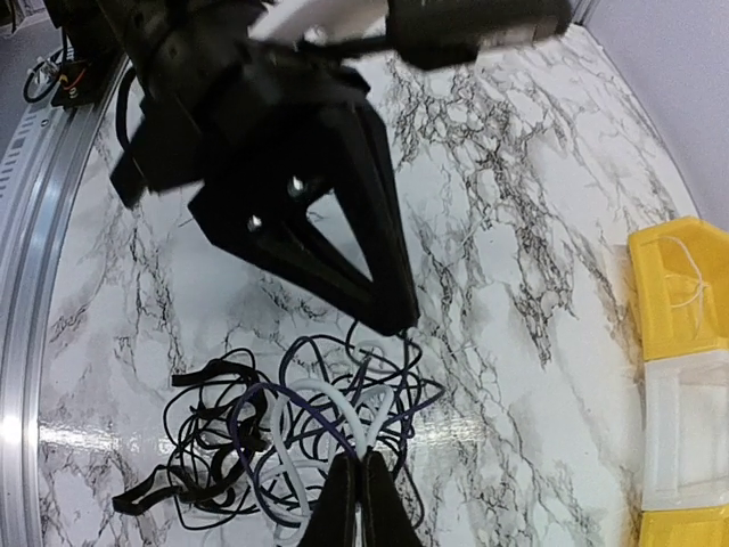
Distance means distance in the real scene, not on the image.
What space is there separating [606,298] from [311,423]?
0.271 m

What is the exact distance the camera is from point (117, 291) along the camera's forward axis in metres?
0.257

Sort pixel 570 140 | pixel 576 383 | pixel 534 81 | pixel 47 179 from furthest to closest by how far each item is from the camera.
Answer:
1. pixel 534 81
2. pixel 570 140
3. pixel 47 179
4. pixel 576 383

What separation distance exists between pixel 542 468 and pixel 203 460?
0.234 m

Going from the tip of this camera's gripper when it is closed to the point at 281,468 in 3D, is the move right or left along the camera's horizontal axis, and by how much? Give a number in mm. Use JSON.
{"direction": "left", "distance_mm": 47}

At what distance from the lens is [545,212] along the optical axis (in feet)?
1.085

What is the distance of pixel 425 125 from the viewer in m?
0.356

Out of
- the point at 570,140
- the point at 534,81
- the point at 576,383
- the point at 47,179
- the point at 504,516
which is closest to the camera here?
the point at 504,516

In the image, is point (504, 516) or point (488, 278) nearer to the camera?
point (504, 516)

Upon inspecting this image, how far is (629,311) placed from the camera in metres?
0.300

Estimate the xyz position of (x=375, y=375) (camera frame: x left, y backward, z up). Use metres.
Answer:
(-0.013, -0.255, -0.070)

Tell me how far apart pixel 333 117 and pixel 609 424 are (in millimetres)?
310

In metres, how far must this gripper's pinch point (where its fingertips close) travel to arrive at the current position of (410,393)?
0.166

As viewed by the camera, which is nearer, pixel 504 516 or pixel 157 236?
pixel 504 516

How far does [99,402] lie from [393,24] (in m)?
0.278

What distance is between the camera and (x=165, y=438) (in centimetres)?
22.0

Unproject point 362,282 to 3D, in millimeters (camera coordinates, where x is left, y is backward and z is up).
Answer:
(-3, -141, -4)

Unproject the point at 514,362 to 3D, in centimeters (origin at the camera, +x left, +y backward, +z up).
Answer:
(-11.7, -26.9, -6.8)

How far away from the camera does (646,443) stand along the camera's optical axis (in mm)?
227

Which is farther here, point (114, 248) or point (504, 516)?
point (114, 248)

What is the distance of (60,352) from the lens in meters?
0.231

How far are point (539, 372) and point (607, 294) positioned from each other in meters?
0.110

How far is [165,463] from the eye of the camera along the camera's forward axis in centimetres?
21.3

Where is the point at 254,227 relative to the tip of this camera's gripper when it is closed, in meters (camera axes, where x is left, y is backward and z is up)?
(0.035, -0.035, 0.066)

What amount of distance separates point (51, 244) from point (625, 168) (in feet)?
1.962

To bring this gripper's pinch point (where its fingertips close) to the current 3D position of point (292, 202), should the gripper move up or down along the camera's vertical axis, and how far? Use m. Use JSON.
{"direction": "up", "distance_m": 0.074}

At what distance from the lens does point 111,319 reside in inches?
9.73
